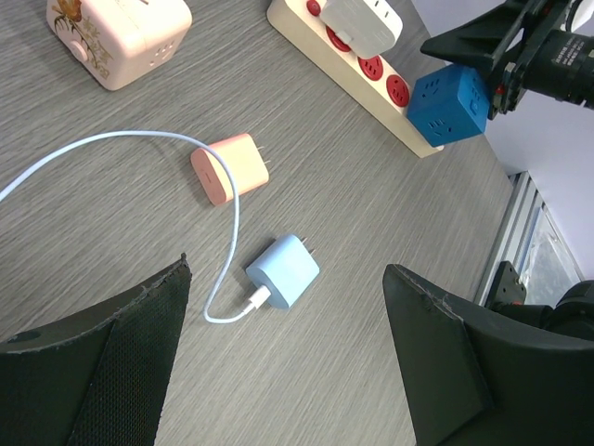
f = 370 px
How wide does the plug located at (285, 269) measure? roughly 59 millimeters
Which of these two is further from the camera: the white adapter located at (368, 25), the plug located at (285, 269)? the white adapter
